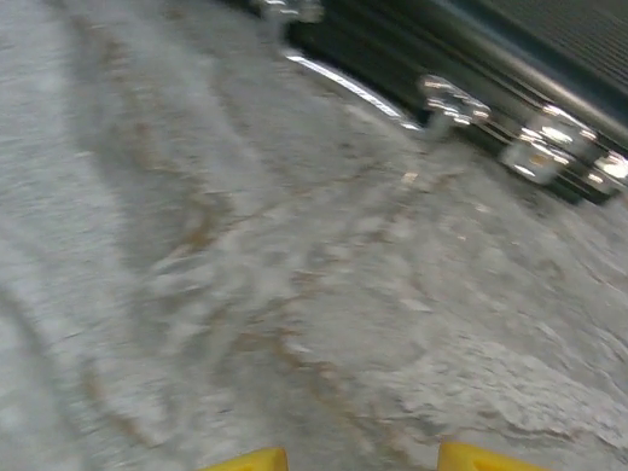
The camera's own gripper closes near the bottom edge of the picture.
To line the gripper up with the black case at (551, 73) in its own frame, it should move 9 centimeters right and 7 centimeters up.
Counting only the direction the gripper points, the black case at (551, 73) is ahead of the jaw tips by 16 centimeters.
